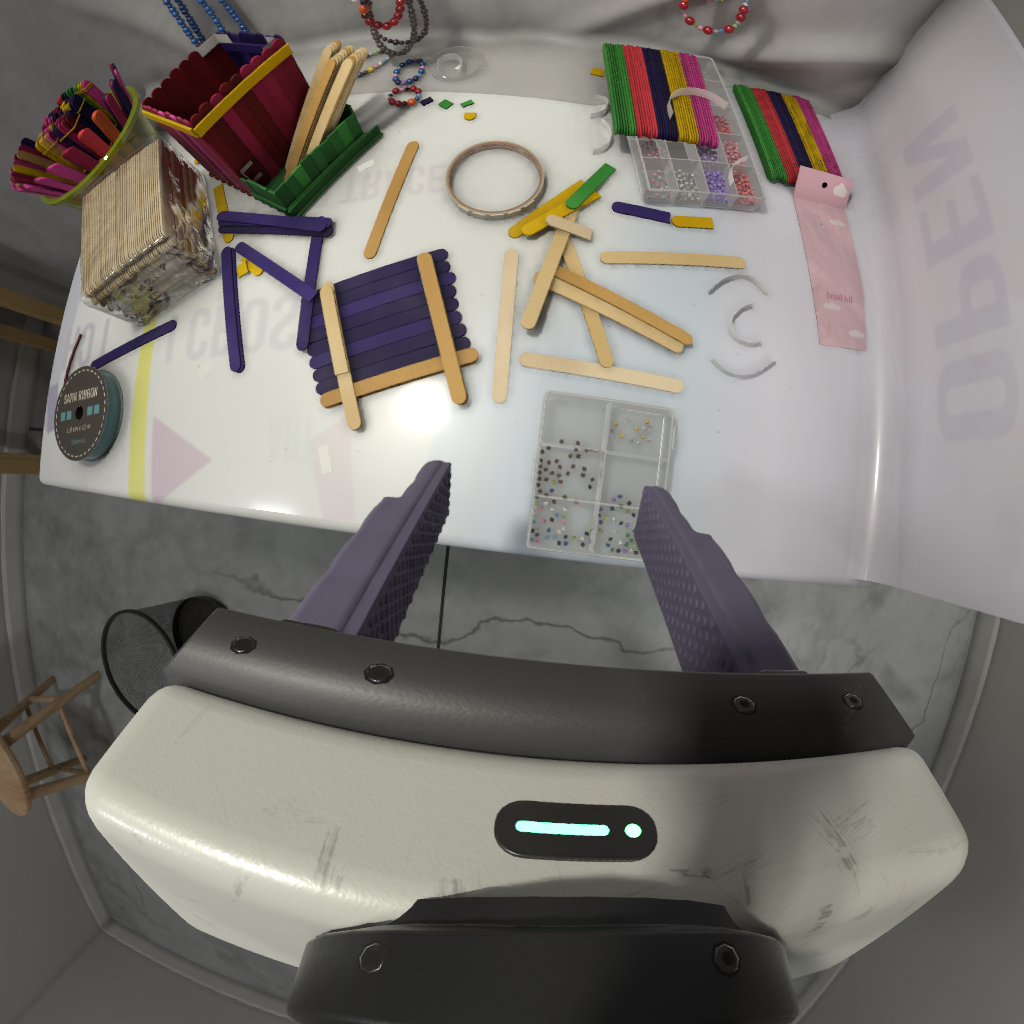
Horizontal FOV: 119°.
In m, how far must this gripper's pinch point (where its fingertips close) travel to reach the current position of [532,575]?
0.875

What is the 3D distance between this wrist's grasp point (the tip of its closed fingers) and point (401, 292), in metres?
0.205

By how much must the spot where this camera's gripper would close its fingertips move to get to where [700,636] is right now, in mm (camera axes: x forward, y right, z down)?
(-87, 35, 38)

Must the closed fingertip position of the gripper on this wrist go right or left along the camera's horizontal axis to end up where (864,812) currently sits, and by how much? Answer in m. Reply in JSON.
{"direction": "right", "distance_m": 0.035}

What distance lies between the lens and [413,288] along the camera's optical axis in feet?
1.034

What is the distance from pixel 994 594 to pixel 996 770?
149.0 centimetres

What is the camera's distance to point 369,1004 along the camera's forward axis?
0.026 metres

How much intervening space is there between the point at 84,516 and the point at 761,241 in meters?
1.689

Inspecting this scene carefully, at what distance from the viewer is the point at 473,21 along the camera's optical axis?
0.928ft

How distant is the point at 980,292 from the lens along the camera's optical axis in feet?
0.636

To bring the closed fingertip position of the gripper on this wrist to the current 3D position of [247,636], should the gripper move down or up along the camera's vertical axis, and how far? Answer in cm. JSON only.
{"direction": "down", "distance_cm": 2.6}

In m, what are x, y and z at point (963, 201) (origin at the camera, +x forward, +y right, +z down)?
(0.189, 0.314, -0.216)

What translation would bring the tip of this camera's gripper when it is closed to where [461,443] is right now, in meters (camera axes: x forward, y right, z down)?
(0.114, -0.047, -0.040)

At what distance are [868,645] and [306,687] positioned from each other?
1.449m

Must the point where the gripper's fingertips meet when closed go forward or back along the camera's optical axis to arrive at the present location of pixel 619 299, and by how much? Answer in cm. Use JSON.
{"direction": "forward", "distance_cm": 10.1}

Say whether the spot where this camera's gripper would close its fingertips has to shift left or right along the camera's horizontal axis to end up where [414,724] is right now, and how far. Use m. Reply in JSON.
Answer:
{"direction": "left", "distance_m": 0.027}

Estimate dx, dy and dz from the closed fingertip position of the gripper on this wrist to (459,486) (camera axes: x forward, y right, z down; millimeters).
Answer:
(115, -49, -12)

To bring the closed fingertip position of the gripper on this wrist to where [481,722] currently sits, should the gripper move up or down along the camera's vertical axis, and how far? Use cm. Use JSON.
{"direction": "down", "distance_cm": 3.5}

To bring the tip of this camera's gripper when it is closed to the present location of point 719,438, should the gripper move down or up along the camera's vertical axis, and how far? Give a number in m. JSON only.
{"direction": "up", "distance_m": 0.046}

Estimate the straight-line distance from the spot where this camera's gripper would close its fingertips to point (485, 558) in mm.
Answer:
872
